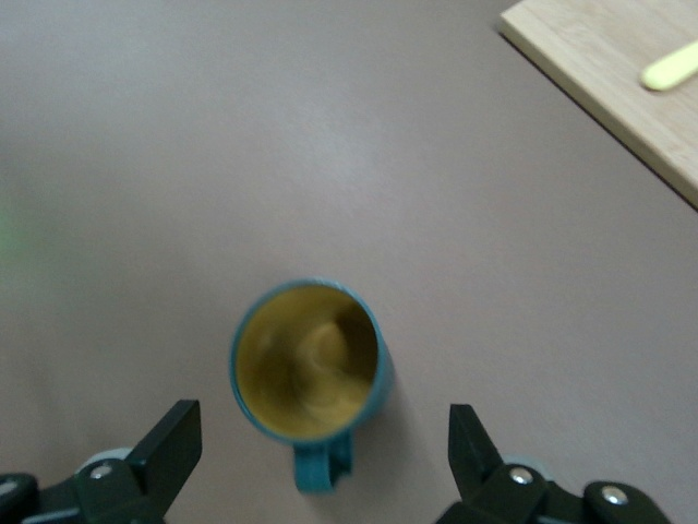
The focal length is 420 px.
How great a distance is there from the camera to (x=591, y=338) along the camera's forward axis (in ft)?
0.924

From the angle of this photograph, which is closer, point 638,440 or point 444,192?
point 638,440

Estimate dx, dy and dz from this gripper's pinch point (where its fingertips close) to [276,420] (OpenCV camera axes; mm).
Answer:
(-31, 22, 66)

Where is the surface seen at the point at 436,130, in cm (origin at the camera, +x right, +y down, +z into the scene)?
(7.1, -11.4, 35.3)

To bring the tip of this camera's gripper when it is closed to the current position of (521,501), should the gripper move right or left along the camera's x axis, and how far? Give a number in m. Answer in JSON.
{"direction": "right", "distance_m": 0.049}

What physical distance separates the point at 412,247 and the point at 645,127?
0.191m

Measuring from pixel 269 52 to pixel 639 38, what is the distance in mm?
320

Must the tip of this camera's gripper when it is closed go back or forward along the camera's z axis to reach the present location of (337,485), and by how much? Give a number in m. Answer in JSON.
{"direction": "forward", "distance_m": 0.116}

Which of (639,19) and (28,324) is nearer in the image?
(639,19)

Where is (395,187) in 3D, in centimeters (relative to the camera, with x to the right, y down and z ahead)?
(3.5, -6.4, 34.3)

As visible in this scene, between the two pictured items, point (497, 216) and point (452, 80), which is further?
point (452, 80)

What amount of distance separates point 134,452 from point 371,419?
0.195 m

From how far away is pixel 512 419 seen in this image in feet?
0.900

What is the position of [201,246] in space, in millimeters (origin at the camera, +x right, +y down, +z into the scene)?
(-128, -17, 356)

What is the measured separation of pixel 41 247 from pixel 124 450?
20.8 centimetres

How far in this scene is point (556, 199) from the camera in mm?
317

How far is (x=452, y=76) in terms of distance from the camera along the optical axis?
368mm

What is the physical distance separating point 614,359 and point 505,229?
0.113 m

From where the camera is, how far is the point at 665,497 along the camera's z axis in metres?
0.248

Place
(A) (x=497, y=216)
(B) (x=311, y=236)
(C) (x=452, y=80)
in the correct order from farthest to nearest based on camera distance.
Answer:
(C) (x=452, y=80) → (B) (x=311, y=236) → (A) (x=497, y=216)

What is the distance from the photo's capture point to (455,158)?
0.342 metres

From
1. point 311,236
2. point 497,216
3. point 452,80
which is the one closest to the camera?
point 497,216

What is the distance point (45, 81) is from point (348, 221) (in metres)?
0.388

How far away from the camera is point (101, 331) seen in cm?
34.6

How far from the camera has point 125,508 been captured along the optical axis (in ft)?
0.279

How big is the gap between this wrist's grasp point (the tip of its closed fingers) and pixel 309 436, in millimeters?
69

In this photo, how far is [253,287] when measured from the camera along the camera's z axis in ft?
1.101
